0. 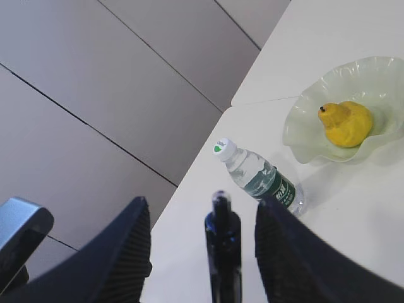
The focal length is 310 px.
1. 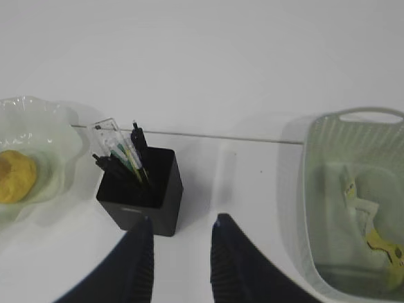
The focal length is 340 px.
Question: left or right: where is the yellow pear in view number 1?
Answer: left

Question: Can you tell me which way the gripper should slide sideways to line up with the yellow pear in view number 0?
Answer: right

